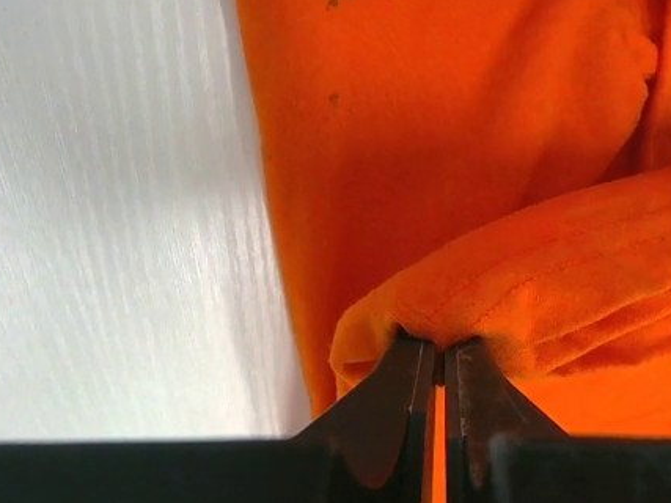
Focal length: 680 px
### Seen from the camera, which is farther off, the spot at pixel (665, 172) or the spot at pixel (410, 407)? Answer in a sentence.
Between the spot at pixel (410, 407) and the spot at pixel (665, 172), the one that lies farther from the camera is the spot at pixel (665, 172).

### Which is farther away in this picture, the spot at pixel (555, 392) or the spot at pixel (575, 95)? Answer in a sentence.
Between the spot at pixel (575, 95) and the spot at pixel (555, 392), the one that lies farther from the camera is the spot at pixel (555, 392).

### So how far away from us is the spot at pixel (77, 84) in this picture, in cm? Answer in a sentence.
From where the picture was taken, the spot at pixel (77, 84) is about 16cm away.

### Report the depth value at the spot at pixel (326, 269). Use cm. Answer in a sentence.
Looking through the camera, the spot at pixel (326, 269) is about 19cm away.

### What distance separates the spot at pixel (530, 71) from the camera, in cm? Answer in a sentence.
The depth of the spot at pixel (530, 71) is 18cm.

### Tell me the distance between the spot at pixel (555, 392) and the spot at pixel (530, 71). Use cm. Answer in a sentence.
Going straight from the spot at pixel (555, 392) to the spot at pixel (530, 71) covers 10cm.

